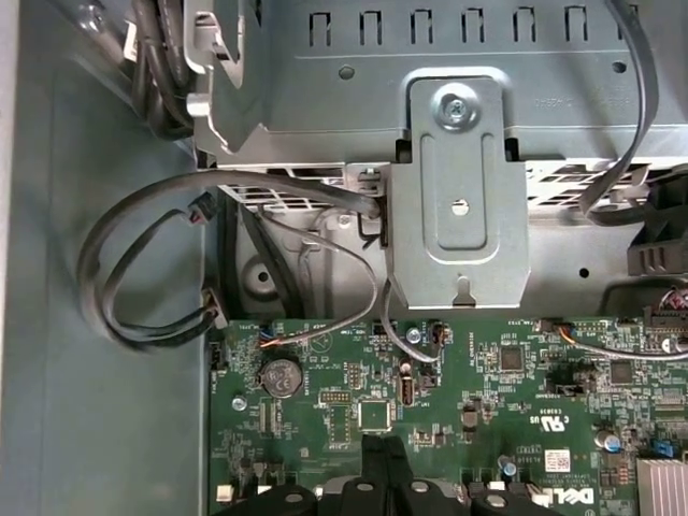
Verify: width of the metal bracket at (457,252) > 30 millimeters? yes
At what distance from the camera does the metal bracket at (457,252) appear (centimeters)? 14.9 centimeters
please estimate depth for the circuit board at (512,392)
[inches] 8.9 inches
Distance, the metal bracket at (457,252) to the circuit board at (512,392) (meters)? 0.117 meters
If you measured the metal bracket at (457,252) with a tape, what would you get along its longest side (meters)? 0.082 meters
